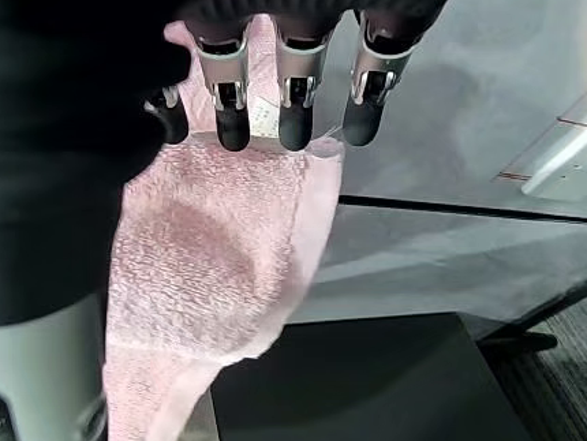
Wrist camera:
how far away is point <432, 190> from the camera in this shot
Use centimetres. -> around 36.6 centimetres
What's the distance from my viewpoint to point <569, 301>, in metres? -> around 0.720 metres
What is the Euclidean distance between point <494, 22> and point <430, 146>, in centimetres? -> around 9.0 centimetres
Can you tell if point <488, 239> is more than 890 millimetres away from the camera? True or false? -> false
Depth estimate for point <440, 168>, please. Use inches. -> around 13.6 inches
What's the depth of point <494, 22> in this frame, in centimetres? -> around 25.4 centimetres
